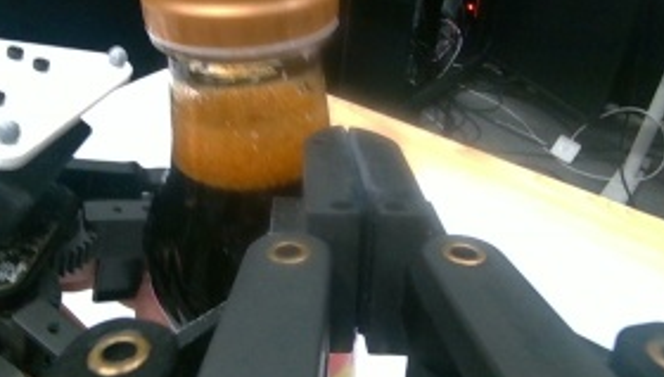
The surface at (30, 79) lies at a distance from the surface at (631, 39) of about 167.2 cm.
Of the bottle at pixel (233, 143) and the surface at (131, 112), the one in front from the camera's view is the bottle at pixel (233, 143).
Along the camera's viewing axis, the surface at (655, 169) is 152.6 cm out.
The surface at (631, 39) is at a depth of 146.3 cm.
